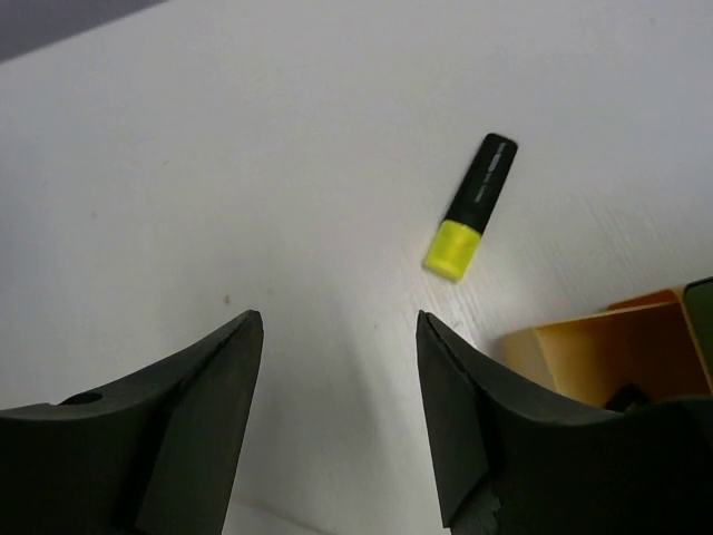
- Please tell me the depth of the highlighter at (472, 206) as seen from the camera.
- 0.282 meters
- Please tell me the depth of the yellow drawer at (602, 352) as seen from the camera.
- 0.268 meters
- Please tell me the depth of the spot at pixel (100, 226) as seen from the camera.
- 0.312 meters
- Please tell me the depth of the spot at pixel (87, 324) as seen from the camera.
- 0.298 meters
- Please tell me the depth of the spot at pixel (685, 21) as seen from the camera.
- 0.315 meters
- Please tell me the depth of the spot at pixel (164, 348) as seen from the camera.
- 0.291 meters
